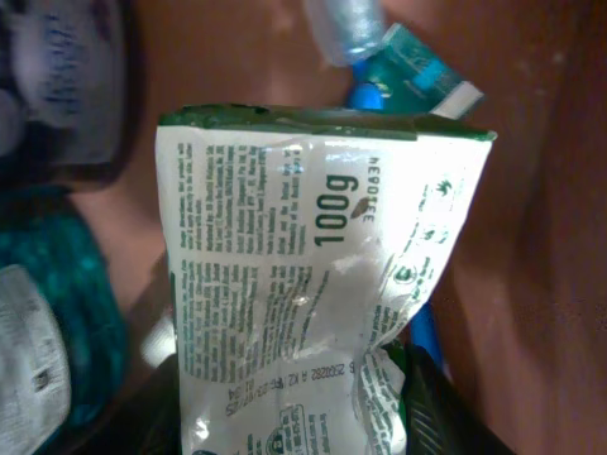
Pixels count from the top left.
i need the depth for the spot at 44,27
[cm] Reply in plain English. Answer: 9.0 cm.
I want to know how far the spot at 103,94 is from the camera. [cm] Reply in plain English. Answer: It's about 11.8 cm away.
Is the spot at 473,346 nearer to the point the photo was taken from than the spot at 300,327? Write 1 for yes and 0 for no. Answer: 0
If I'm looking through this camera, how far away is the spot at 73,402? [cm] Reply in plain English. Answer: Close to 14.1 cm.
